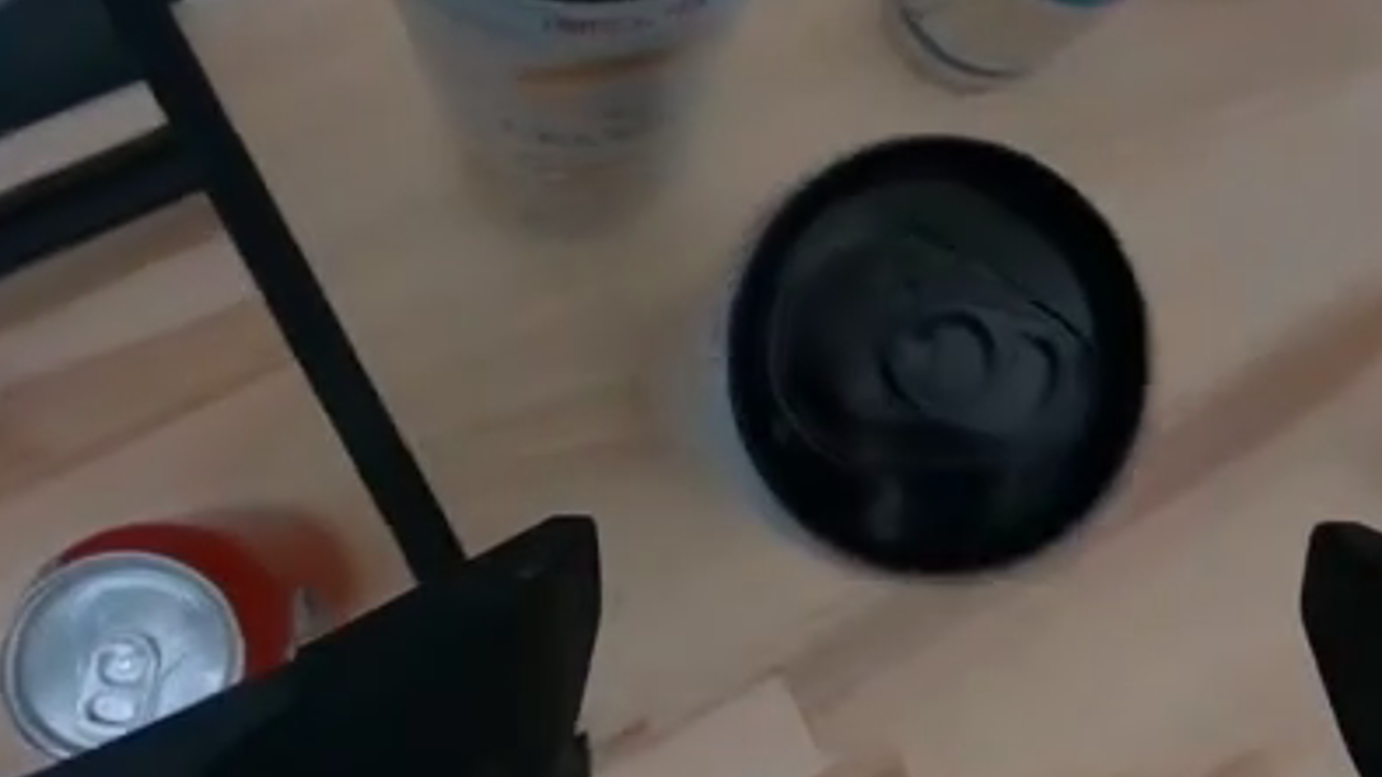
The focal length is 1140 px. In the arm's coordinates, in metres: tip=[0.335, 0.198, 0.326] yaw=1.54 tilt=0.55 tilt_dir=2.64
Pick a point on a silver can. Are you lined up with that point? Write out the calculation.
Silver can: pixel (120, 649)
Going straight down, the gripper lands at: (892, 570)
Gap right in the image ≈ -0.138 m
Gap up in the image ≈ -0.023 m
Image right, in the arm's axes = (cos(yaw), sin(yaw)) = (cos(1.54), sin(1.54)) = (0.031, 1.000)
Image up, in the arm's axes = (-sin(yaw), cos(yaw)) = (-1.000, 0.031)
Move = gap right * image right + gap up * image up = -0.138 * (0.031, 1.000) + (-0.023) * (-1.000, 0.031) = (0.019, -0.139) m
Goal = tip + move = (0.335, 0.198) + (0.019, -0.139) = (0.354, 0.059) m
Distance to move = sqrt(0.019^2 + (-0.139)^2) = 0.140 m
Lined up (within 0.02 m)? 0.140 >= 0.02, so no
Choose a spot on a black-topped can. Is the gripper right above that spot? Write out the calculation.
Black-topped can: pixel (928, 351)
Going straight down, the gripper lands at: (892, 570)
Gap right in the image ≈ 0.004 m
Gap up in the image ≈ 0.026 m
Image right, in the arm's axes = (cos(yaw), sin(yaw)) = (cos(1.54), sin(1.54)) = (0.031, 1.000)
Image up, in the arm's axes = (-sin(yaw), cos(yaw)) = (-1.000, 0.031)
Move = gap right * image right + gap up * image up = 0.004 * (0.031, 1.000) + 0.026 * (-1.000, 0.031) = (-0.026, 0.005) m
Goal = tip + move = (0.335, 0.198) + (-0.026, 0.005) = (0.309, 0.203) m
Distance to move = sqrt((-0.026)^2 + 0.005^2) = 0.026 m
Lined up (within 0.02 m)? 0.026 >= 0.02, so no
